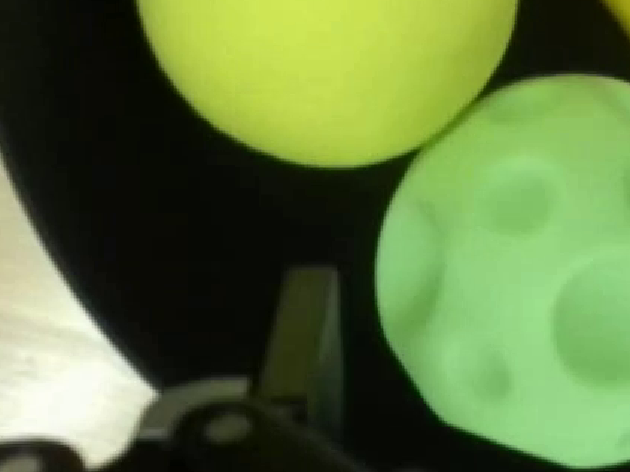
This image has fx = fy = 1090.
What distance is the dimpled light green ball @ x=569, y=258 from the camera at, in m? Approx. 0.149 m.
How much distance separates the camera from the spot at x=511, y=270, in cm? Approx. 15.3 cm.
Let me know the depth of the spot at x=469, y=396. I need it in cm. Approx. 16.3 cm.
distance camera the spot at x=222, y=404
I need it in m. Approx. 0.117 m.
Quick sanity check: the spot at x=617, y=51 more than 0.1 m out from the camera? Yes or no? Yes.
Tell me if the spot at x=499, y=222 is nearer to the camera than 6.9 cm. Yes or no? No.
